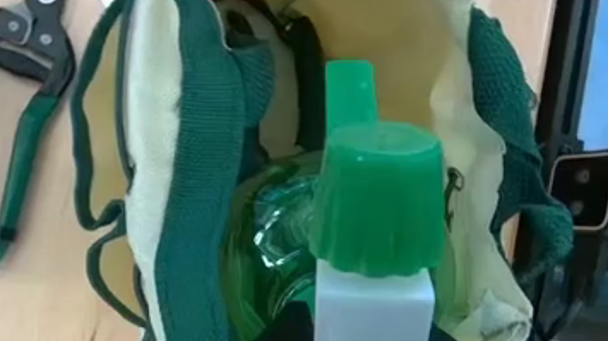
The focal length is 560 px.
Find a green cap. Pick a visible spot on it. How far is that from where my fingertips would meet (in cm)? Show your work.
Where the fingertips would meet: pixel (342, 327), depth ≈ 11.0 cm
Green cap: pixel (379, 208), depth ≈ 6.9 cm
Forward = object depth − fingertip depth = 6.9 − 11.0 = -4.1 cm
Right of the fingertips ≈ 0.1 cm
Down from the fingertips ≈ -2.2 cm
Total distance = √(forward² + right² + down²) = √((-4.1)² + 0.1² + (-2.2)²) = 4.7 cm
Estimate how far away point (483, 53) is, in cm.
17.1
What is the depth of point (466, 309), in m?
0.162
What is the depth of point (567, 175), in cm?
31.9
